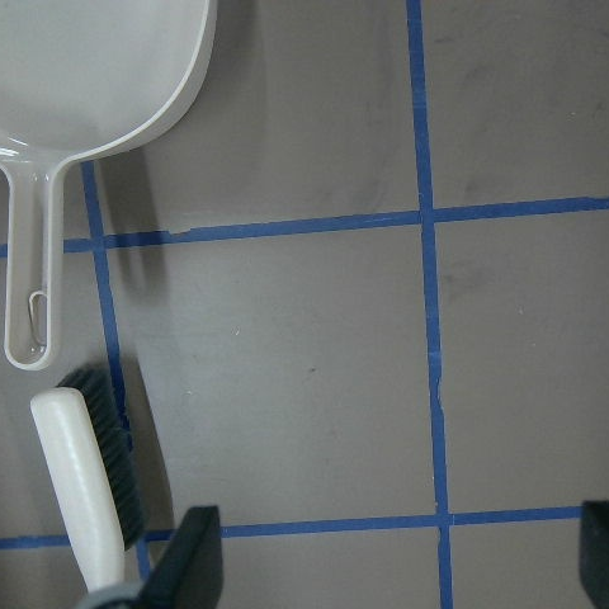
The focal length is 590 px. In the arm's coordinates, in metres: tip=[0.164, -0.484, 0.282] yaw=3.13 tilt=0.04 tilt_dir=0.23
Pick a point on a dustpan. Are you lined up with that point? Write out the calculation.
Dustpan: pixel (61, 83)
Going straight down, the gripper lands at: (388, 342)
Gap right in the image ≈ -0.230 m
Gap up in the image ≈ 0.191 m
Image right, in the arm's axes = (cos(yaw), sin(yaw)) = (cos(3.13), sin(3.13)) = (-1.000, 0.012)
Image up, in the arm's axes = (-sin(yaw), cos(yaw)) = (-0.012, -1.000)
Move = gap right × image right + gap up × image up = -0.230 × (-1.000, 0.012) + 0.191 × (-0.012, -1.000) = (0.228, -0.194) m
Target = tip + move = (0.164, -0.484) + (0.228, -0.194) = (0.392, -0.678) m
Length of the move = √(0.228² + (-0.194)²) = 0.299 m
Lined up (within 0.02 m)? 0.299 ≥ 0.02, so no
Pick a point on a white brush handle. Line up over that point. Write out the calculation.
White brush handle: pixel (57, 409)
Going straight down, the gripper lands at: (388, 342)
Gap right in the image ≈ -0.226 m
Gap up in the image ≈ -0.035 m
Image right, in the arm's axes = (cos(yaw), sin(yaw)) = (cos(3.13), sin(3.13)) = (-1.000, 0.012)
Image up, in the arm's axes = (-sin(yaw), cos(yaw)) = (-0.012, -1.000)
Move = gap right × image right + gap up × image up = -0.226 × (-1.000, 0.012) + (-0.035) × (-0.012, -1.000) = (0.226, 0.032) m
Target = tip + move = (0.164, -0.484) + (0.226, 0.032) = (0.390, -0.452) m
Length of the move = √(0.226² + 0.032²) = 0.228 m
Lined up before moving (within 0.02 m)? 0.228 ≥ 0.02, so no
